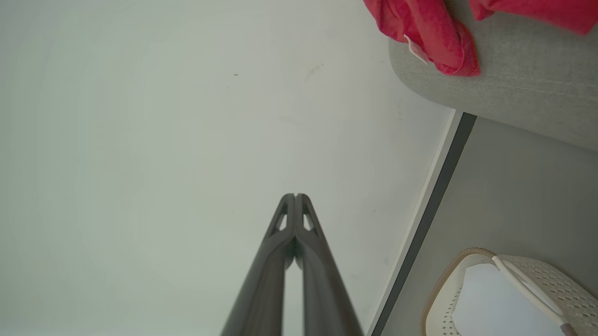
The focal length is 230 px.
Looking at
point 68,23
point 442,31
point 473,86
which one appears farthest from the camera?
point 68,23

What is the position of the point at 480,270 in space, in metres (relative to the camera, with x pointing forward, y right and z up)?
(0.397, 0.329, -0.150)

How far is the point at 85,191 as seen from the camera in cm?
59.5

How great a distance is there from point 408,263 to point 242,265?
1.798ft

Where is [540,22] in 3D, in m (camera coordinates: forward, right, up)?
(0.136, 0.158, 0.108)

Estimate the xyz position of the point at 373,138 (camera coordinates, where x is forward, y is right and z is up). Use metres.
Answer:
(0.570, 0.188, 0.122)

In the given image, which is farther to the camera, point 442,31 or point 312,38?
point 312,38

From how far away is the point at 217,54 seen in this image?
1.561 feet

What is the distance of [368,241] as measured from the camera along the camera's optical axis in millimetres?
712

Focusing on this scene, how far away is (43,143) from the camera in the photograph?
53.2 centimetres

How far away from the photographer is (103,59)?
0.466 m

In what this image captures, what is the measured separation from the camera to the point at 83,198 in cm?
60.2

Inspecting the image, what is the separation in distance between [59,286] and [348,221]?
995mm

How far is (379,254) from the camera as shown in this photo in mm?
738

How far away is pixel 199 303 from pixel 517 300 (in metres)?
0.870

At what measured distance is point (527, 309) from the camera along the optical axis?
33.4 centimetres

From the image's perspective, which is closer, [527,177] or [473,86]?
[473,86]

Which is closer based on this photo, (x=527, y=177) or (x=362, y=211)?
(x=527, y=177)

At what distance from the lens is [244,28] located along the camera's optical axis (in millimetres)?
457

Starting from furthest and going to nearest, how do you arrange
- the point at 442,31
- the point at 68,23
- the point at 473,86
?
the point at 68,23, the point at 473,86, the point at 442,31

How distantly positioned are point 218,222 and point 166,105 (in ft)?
1.089

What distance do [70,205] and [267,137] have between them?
58.4cm

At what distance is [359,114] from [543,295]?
45.1 centimetres
